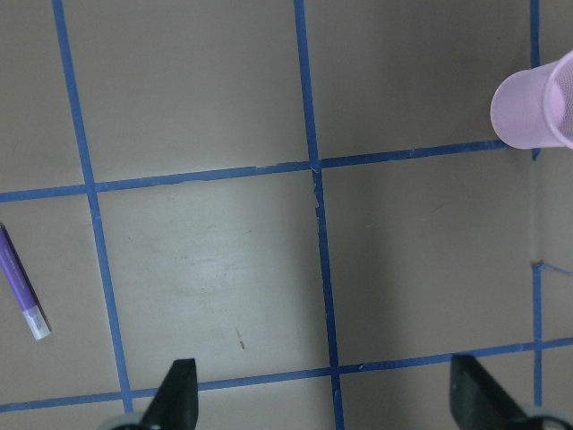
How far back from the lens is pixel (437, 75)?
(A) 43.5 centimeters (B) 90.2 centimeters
A
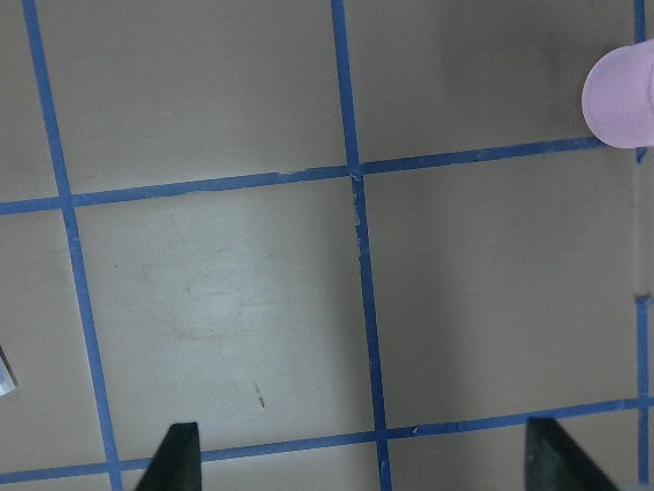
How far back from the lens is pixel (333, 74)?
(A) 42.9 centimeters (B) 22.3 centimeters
A
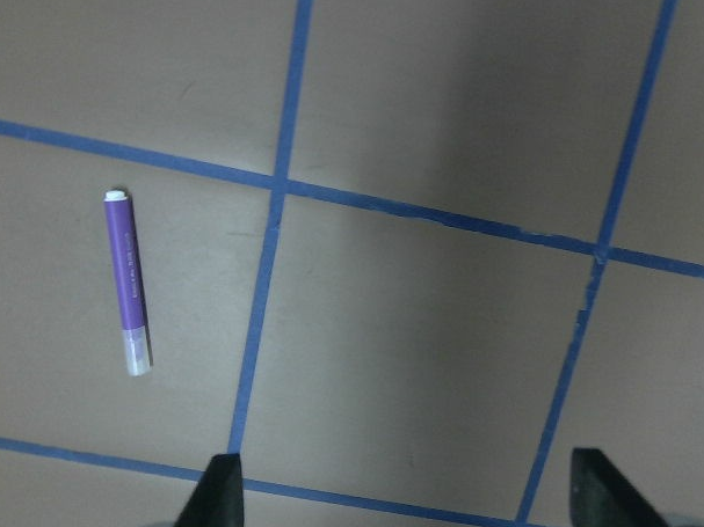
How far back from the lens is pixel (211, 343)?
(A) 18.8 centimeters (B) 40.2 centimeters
B
